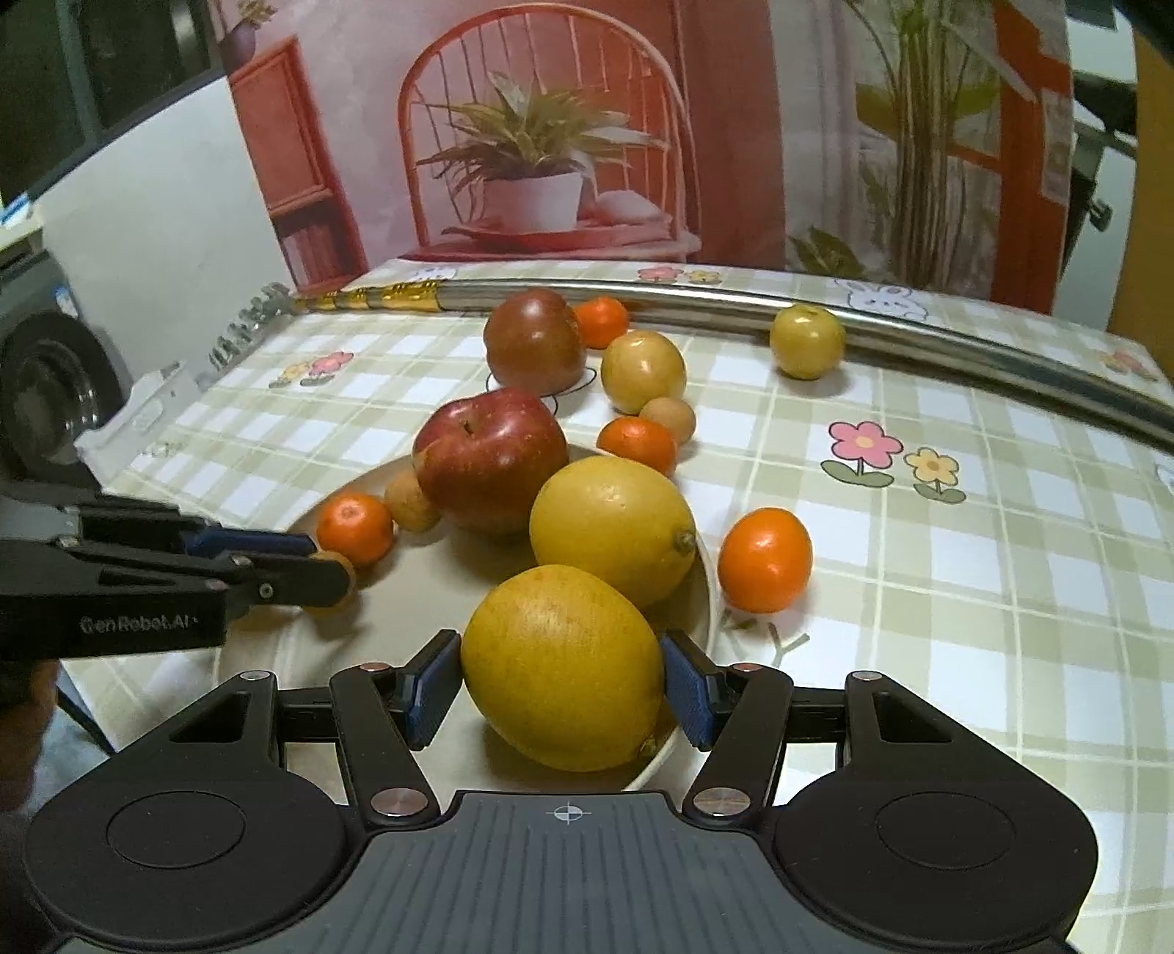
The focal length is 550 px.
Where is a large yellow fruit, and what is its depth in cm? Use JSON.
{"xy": [560, 660], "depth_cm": 12.2}
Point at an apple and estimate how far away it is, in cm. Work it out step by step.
Pixel: (486, 452)
Opposite edges: (448, 519), (528, 391)
Apparent size = √((528 − 448)² + (519 − 391)²) = 151 px
Real size ≈ 6.1 cm
Depth = focal length × real size ÷ apparent size = 550 × 6.1 ÷ 151 = 22.2 cm
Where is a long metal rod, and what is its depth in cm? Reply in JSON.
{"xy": [910, 346], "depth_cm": 28.7}
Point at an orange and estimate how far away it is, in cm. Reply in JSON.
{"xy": [764, 561], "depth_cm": 18.4}
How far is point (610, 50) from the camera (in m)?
0.48
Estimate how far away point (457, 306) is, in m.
0.46
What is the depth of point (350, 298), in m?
0.52
